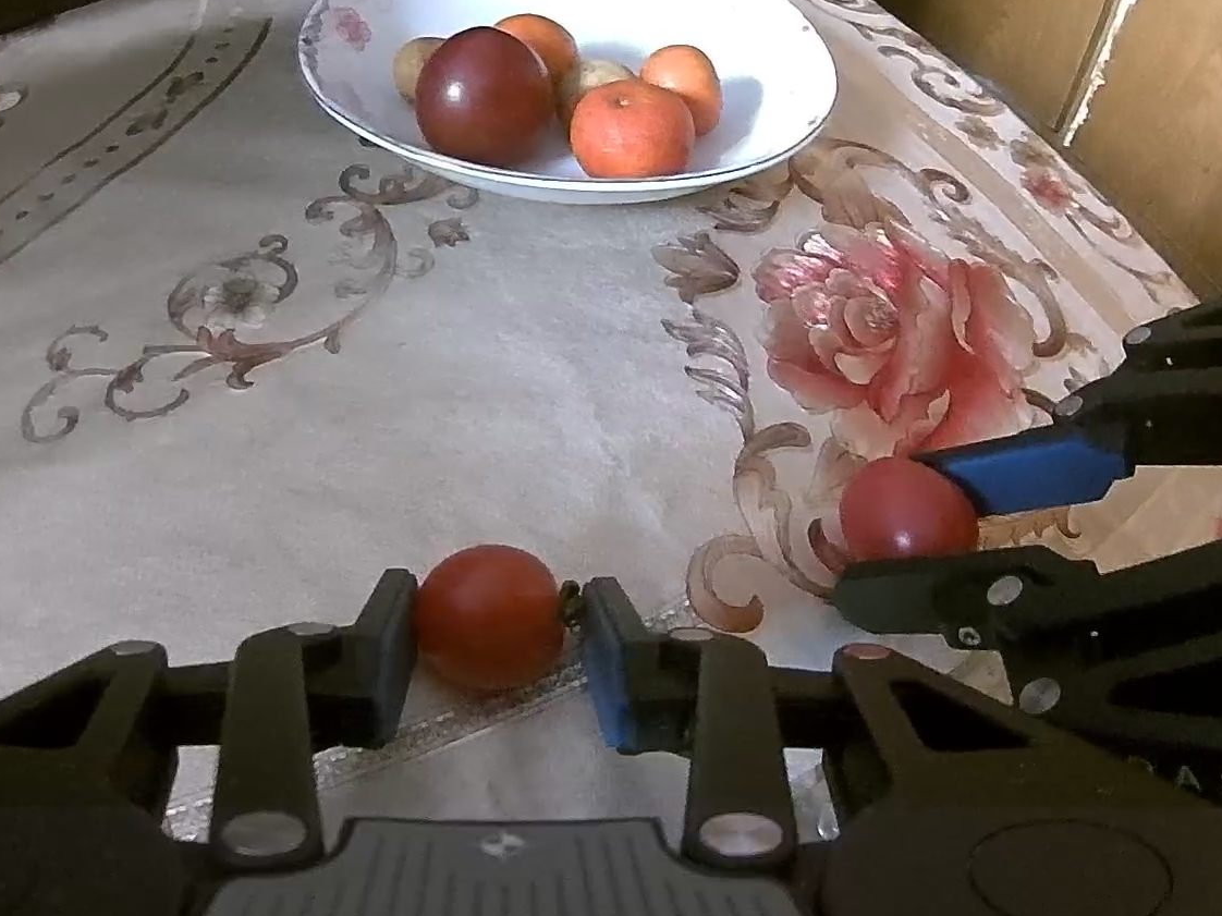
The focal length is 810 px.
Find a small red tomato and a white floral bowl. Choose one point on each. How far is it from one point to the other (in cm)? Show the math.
Small red tomato: pixel (490, 617), depth: about 13.5 cm
White floral bowl: pixel (755, 9), depth: about 26.0 cm
Gap across the image: about 20.4 cm
Depth gap = 26.0 - 13.5 = 12.5 cm
Total distance = sqrt(gap across the image^2 + depth gap^2) = sqrt(20.4^2 + 12.5^2) = 23.9 cm
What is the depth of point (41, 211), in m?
0.224
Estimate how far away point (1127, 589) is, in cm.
9.0
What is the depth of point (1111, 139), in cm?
52.4
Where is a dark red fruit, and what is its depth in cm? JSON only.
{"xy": [484, 95], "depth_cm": 20.4}
